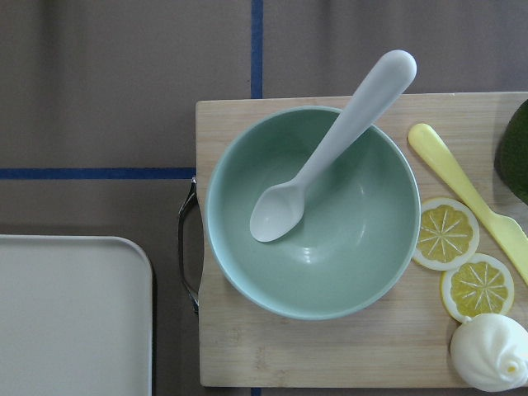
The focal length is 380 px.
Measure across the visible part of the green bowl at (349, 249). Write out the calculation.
Actual span ≈ 13.5 cm
Edge pixels: (312, 106), (312, 319)
Span in pixels = 319 − 106 = 213 px
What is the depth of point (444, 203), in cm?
31.0
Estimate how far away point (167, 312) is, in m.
0.335
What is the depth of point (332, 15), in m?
0.327
